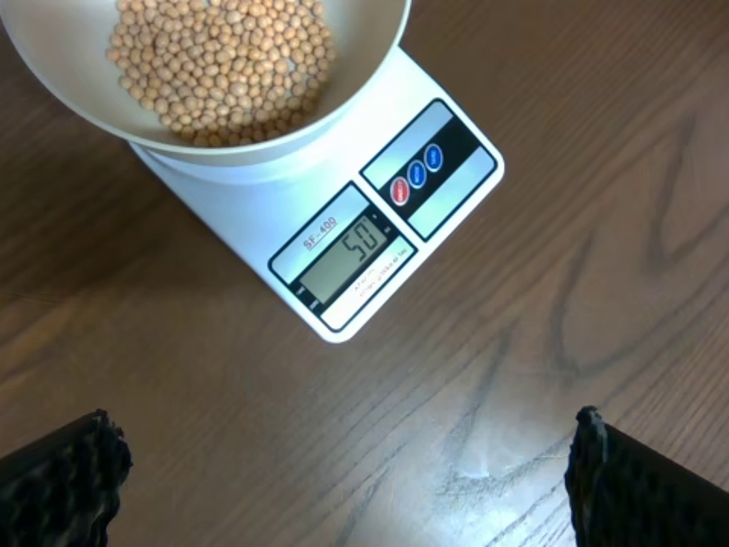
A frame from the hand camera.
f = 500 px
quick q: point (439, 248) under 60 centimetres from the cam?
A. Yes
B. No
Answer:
A.
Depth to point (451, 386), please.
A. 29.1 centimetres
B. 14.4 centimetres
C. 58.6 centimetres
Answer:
A.
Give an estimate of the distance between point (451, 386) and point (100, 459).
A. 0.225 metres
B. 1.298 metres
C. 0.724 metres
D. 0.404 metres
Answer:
A.
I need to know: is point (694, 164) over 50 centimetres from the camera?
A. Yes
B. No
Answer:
B.
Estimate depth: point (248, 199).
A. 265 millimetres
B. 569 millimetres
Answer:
A.
